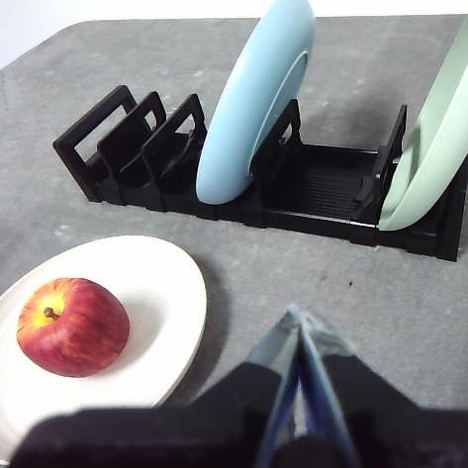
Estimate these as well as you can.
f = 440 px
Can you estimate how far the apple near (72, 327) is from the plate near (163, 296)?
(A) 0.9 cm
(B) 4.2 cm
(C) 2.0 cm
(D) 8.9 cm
(D) 8.9 cm
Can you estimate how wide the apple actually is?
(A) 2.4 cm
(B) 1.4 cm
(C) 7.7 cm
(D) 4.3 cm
(C) 7.7 cm
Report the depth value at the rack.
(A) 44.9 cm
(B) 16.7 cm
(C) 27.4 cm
(A) 44.9 cm
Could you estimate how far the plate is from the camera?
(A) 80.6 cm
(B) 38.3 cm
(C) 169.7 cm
(B) 38.3 cm
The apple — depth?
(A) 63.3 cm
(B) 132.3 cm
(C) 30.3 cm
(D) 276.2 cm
(C) 30.3 cm
